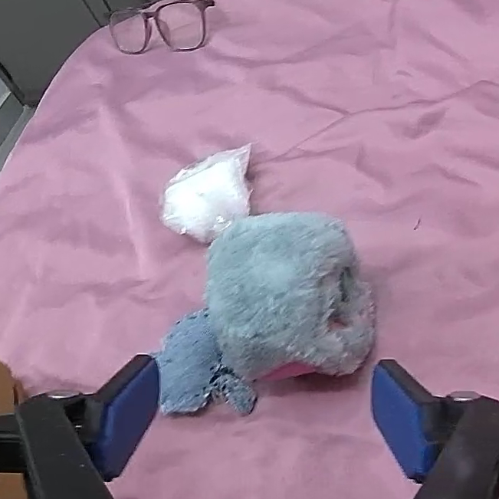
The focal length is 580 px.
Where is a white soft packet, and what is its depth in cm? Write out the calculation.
Location: (207, 197)
Endpoints: (168, 226), (246, 170)
Span in the image = √((246 - 168)² + (226 - 170)²) = 96 px
True span ≈ 6.4 cm
Distance = focal length · true span / span in the image = 580 · 6.4 / 96 = 38.7 cm
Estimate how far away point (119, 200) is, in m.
0.445
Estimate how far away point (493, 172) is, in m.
0.324
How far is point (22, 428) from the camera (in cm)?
8.0
